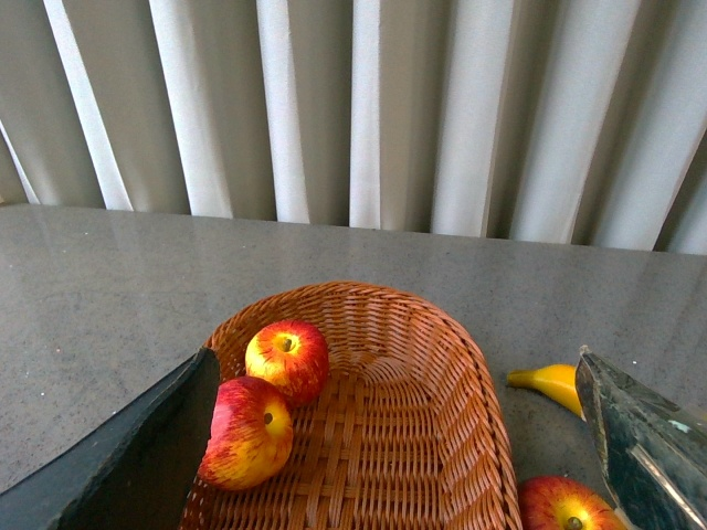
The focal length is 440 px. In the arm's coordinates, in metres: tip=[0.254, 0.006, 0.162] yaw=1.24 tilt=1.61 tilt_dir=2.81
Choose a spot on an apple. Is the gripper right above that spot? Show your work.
Apple: pixel (565, 506)
Where the gripper would land: below the picture
Gap right in the picture ~ 0.123 m
Gap up in the picture ~ 0.085 m
Picture right, in the arm's axes = (cos(yaw), sin(yaw)) = (cos(1.24), sin(1.24)) = (0.325, 0.946)
Picture up, in the arm's axes = (-sin(yaw), cos(yaw)) = (-0.946, 0.325)
Move = gap right * picture right + gap up * picture up = 0.123 * (0.325, 0.946) + 0.085 * (-0.946, 0.325) = (-0.040, 0.144) m
Target = tip + move = (0.254, 0.006) + (-0.040, 0.144) = (0.214, 0.150) m
Length of the move = sqrt((-0.040)**2 + 0.144**2) = 0.149 m
Lined up (within 0.02 m)? 0.149 >= 0.02, so no
